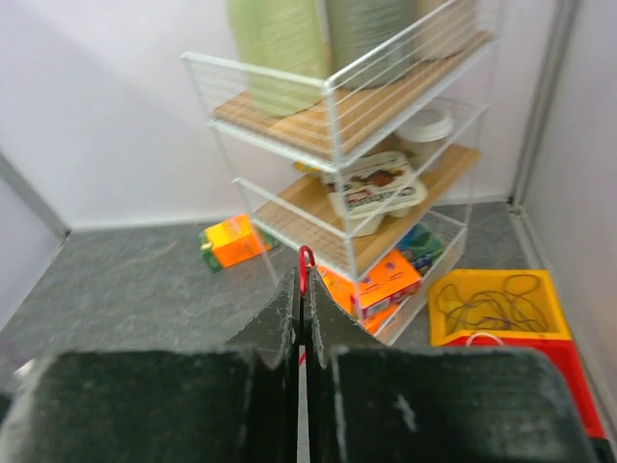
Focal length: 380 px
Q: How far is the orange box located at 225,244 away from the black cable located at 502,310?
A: 52.5 centimetres
